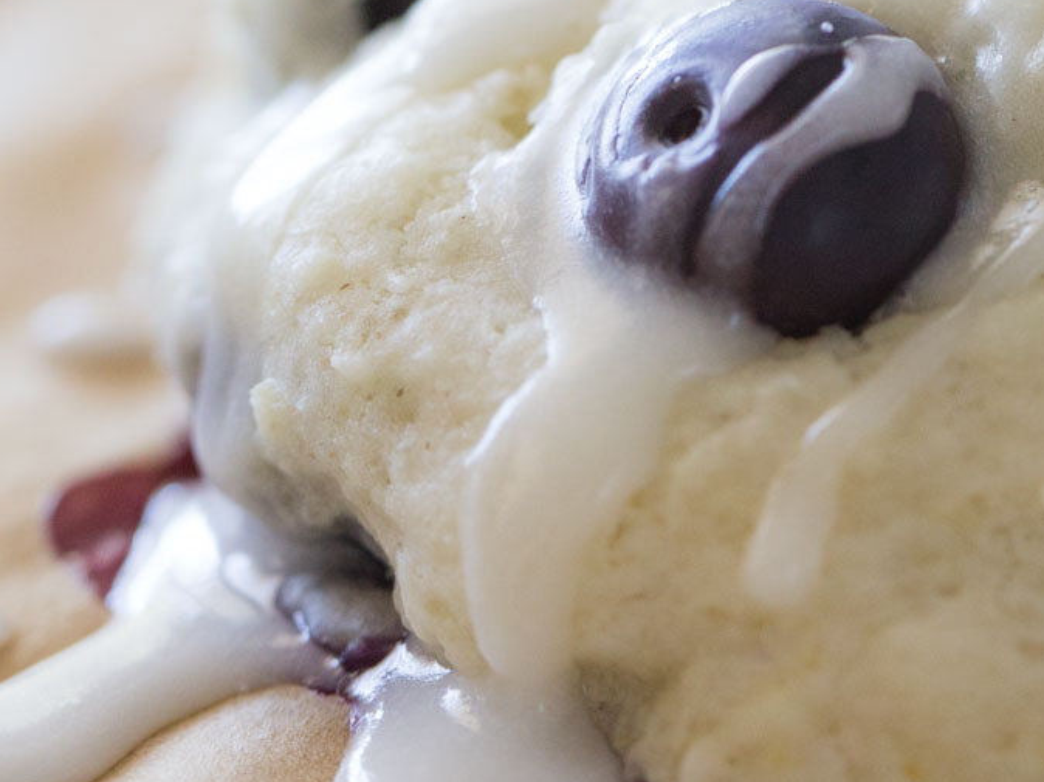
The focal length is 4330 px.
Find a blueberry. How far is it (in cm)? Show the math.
Pixel: (776, 160)
Opposite edges: (583, 147), (965, 174)
Span in the image = sqrt((965 - 583)^2 + (174 - 147)^2) = 383 px
True span ≈ 1.4 cm
Depth = focal length * true span / span in the image = 4330 * 1.4 / 383 = 15.8 cm
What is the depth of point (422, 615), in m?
0.16
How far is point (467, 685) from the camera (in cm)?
16.3
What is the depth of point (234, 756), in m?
0.17
